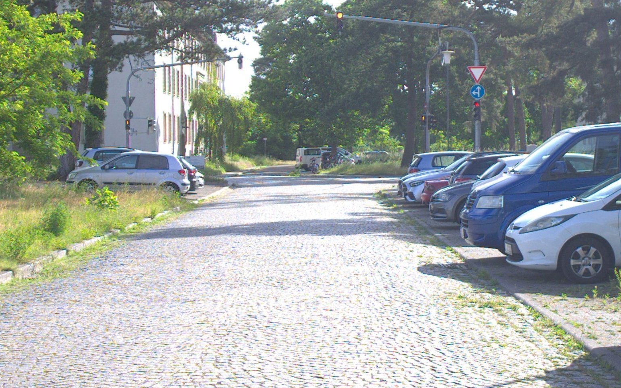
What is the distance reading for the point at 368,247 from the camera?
70.3 ft

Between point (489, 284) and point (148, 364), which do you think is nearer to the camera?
point (148, 364)

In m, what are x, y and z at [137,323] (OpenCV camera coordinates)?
(-1.52, 1.13, 12.10)

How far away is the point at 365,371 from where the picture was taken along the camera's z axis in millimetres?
9358

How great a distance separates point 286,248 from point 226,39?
44.4 meters

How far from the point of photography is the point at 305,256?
19.6 metres

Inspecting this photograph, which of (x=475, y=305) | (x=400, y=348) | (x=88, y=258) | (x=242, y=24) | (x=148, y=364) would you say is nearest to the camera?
(x=148, y=364)

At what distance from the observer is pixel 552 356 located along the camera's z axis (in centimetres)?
1083

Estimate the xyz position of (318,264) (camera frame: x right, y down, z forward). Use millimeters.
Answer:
(107, 947, 18723)

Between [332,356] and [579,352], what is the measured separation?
2.27 meters

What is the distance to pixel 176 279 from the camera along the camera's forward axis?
1625 cm

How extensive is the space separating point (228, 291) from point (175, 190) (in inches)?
953

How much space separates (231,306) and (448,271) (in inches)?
219

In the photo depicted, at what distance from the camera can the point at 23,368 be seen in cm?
985

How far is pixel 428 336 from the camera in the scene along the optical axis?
11340 mm

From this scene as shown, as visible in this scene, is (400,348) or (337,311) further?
(337,311)

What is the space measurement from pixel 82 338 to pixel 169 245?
430 inches

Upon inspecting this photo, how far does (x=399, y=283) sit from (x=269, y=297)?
231 centimetres

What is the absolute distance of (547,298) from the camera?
48.7 feet

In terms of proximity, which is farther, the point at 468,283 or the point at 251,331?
the point at 468,283

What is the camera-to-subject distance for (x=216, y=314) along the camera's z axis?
12.7 meters

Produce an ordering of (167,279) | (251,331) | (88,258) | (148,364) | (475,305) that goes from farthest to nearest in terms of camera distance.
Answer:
1. (88,258)
2. (167,279)
3. (475,305)
4. (251,331)
5. (148,364)

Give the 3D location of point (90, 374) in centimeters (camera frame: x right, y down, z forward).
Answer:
(-150, 122, 940)
